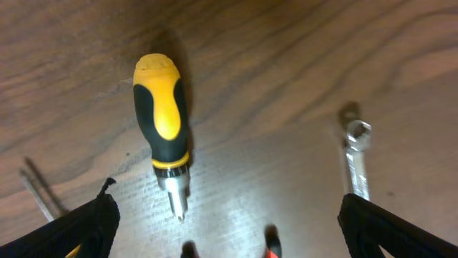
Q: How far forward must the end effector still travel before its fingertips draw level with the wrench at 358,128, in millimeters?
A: 84 millimeters
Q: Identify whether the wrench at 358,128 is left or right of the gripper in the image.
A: right
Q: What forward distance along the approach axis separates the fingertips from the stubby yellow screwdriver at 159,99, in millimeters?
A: 50 millimeters
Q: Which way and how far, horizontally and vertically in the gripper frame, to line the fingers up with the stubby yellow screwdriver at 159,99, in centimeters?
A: left by 3.7 centimeters, up by 3.2 centimeters
